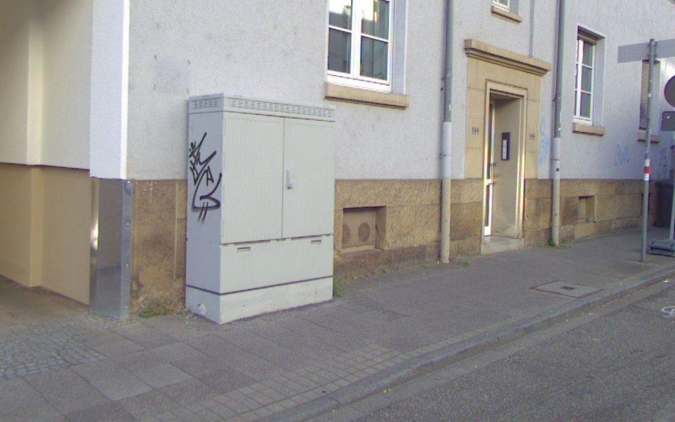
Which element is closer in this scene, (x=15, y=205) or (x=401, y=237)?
(x=15, y=205)

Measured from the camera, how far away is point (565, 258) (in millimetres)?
9383

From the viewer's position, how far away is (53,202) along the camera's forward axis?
235 inches

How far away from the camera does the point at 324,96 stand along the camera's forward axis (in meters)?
6.69

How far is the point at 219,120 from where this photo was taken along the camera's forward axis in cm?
506

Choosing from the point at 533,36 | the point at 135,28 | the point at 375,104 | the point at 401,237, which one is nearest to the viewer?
the point at 135,28

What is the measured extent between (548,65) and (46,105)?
316 inches

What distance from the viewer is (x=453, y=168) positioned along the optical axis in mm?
8525

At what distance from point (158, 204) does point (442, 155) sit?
4.45 metres

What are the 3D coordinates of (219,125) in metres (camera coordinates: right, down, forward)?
(-0.97, -0.68, 5.05)

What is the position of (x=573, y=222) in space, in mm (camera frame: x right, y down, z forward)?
(4277, 188, 11891)

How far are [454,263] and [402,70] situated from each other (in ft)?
8.20

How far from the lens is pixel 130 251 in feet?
16.3

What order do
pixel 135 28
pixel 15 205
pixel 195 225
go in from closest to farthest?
pixel 135 28
pixel 195 225
pixel 15 205

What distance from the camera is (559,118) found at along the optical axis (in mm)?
11126

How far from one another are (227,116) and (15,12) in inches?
113

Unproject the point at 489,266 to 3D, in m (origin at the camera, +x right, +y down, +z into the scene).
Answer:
(1.93, 0.68, 8.29)

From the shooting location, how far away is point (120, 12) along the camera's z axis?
485cm

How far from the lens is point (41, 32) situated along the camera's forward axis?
5863 mm

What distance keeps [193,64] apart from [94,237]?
66.6 inches

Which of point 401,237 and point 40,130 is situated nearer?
point 40,130

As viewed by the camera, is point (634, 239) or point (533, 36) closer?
point (533, 36)

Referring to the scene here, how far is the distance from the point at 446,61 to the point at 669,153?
10271 millimetres
